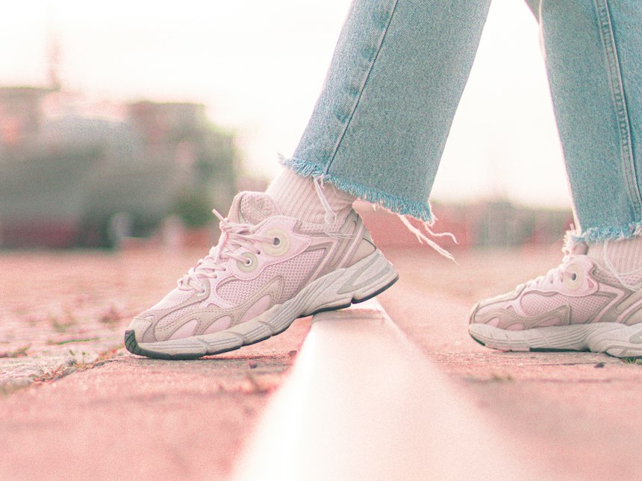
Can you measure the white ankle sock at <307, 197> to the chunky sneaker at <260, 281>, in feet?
0.3 ft
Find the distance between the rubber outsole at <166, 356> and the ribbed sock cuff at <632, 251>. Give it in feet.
1.7 ft
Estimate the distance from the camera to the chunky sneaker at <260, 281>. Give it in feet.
4.3 ft
